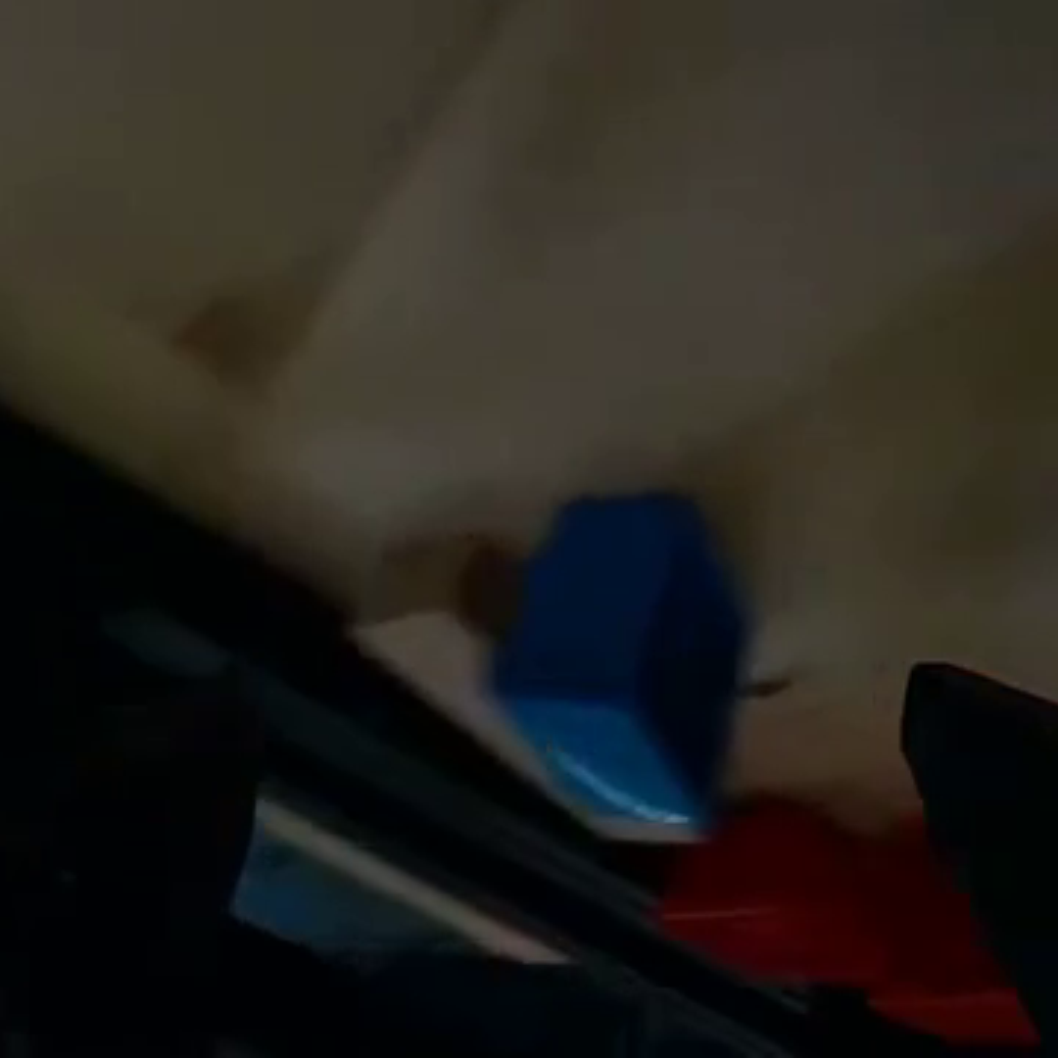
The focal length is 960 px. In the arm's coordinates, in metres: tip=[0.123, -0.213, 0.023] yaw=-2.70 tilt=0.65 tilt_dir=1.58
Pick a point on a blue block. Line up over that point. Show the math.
Blue block: at (627, 642)
Where the gripper would land: (612, 643)
Gap right in the picture ≈ 0.002 m
Gap up in the picture ≈ 0.000 m
Picture right, in the arm's axes = (cos(yaw), sin(yaw)) = (cos(-2.70), sin(-2.70)) = (-0.904, -0.427)
Picture up, in the arm's axes = (-sin(yaw), cos(yaw)) = (0.427, -0.904)
Move = gap right × picture right + gap up × picture up = 0.002 × (-0.904, -0.427) + 0.000 × (0.427, -0.904) = (-0.002, -0.001) m
Target = tip + move = (0.123, -0.213) + (-0.002, -0.001) = (0.121, -0.214) m
Distance to move = √((-0.002)² + (-0.001)²) = 0.002 m
Lined up before the move (within 0.02 m)? 0.002 < 0.02, so yes
